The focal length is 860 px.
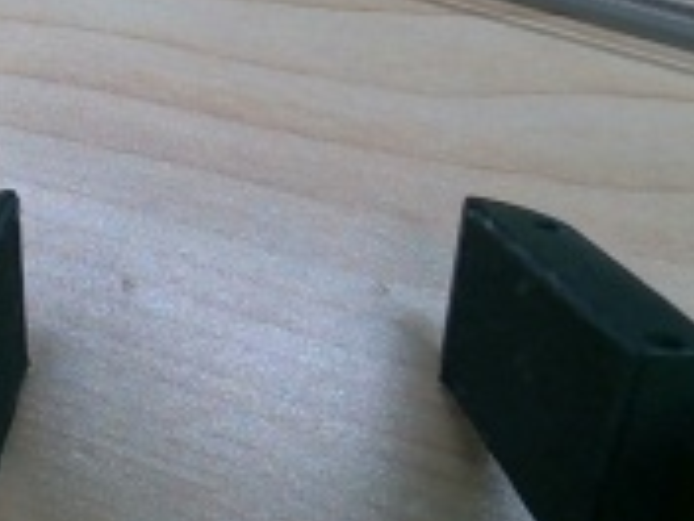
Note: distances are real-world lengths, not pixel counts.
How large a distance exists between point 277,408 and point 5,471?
0.034 metres

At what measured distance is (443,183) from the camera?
0.129 metres

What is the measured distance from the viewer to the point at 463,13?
0.477 ft

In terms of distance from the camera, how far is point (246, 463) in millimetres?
104

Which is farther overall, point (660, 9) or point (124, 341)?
point (660, 9)

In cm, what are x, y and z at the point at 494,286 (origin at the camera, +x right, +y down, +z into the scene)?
(1.4, 0.3, 9.1)

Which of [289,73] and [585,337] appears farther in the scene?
[289,73]

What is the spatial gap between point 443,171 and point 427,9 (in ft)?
0.104

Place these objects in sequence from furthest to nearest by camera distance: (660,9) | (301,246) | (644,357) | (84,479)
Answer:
(660,9) > (301,246) > (84,479) > (644,357)

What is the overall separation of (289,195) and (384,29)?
36mm

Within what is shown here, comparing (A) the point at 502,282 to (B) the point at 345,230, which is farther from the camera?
(B) the point at 345,230

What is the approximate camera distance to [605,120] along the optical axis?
5.52 inches

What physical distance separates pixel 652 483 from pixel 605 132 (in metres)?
0.074

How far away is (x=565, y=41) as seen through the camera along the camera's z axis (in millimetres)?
146

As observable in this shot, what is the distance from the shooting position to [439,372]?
0.115m

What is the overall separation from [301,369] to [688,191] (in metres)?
0.064

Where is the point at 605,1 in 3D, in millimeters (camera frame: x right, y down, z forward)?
(42, -43, 152)

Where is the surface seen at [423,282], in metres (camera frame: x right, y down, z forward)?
(0.010, 0.003, 0.121)

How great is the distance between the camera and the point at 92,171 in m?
0.119

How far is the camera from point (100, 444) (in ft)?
0.334

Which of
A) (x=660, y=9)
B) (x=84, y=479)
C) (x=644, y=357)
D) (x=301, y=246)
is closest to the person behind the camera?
(x=644, y=357)

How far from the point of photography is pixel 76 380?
10.5cm
